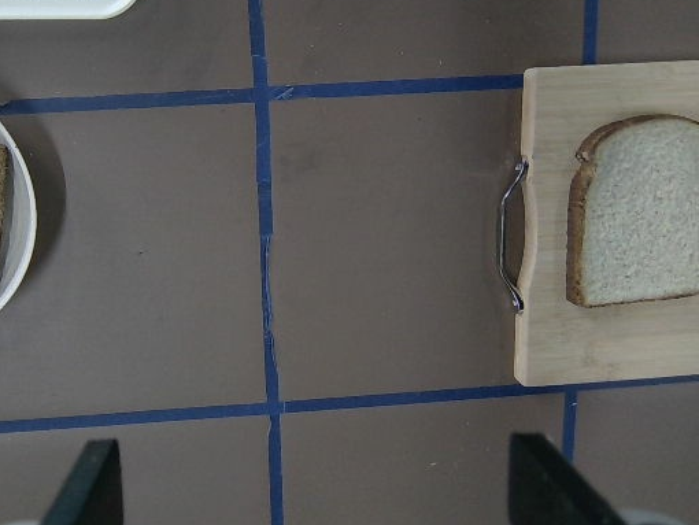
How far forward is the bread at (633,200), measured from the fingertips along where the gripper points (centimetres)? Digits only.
29.6
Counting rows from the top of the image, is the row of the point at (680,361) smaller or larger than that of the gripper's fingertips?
smaller
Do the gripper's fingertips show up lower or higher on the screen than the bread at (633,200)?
lower
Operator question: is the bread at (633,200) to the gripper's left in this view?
no
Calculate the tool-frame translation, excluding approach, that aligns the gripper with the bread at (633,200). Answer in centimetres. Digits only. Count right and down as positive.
[25.1, -4.5]
